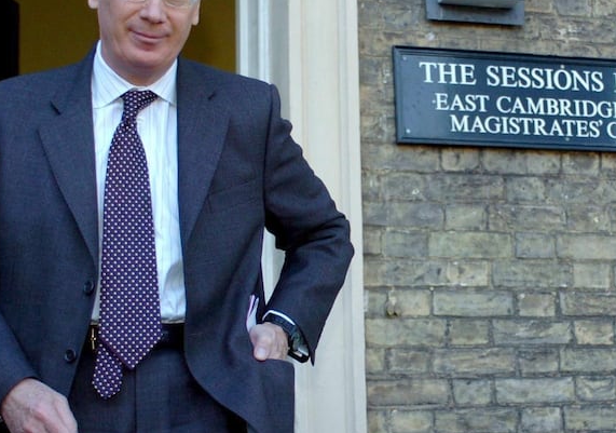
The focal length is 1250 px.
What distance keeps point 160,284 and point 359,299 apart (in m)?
1.78

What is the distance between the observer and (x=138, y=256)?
7.92 ft

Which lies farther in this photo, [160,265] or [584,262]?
[584,262]

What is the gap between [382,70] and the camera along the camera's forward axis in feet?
14.3

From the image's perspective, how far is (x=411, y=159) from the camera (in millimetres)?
4311

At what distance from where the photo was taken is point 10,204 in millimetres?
2444

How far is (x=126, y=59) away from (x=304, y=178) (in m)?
0.47

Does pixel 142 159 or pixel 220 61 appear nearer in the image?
pixel 142 159

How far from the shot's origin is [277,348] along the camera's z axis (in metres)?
2.52

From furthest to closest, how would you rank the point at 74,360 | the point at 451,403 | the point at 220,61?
the point at 220,61 → the point at 451,403 → the point at 74,360

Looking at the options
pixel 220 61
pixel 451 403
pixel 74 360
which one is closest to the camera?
pixel 74 360

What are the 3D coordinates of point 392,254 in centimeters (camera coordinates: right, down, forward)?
(29, 13, 425)

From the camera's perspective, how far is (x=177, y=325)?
2.45m

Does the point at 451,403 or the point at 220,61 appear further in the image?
the point at 220,61

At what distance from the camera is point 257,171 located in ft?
8.77

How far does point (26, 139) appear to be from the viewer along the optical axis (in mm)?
2500

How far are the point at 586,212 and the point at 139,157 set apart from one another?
2.35 m

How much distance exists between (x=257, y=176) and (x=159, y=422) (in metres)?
0.59

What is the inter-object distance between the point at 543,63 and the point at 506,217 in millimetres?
591

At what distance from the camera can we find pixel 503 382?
4.26 metres

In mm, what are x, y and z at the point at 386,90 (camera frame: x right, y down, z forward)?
(274, -439, 4332)

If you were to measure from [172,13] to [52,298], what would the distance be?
0.63 m

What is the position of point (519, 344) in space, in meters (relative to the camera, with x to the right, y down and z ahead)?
(0.73, 0.44, 4.30)
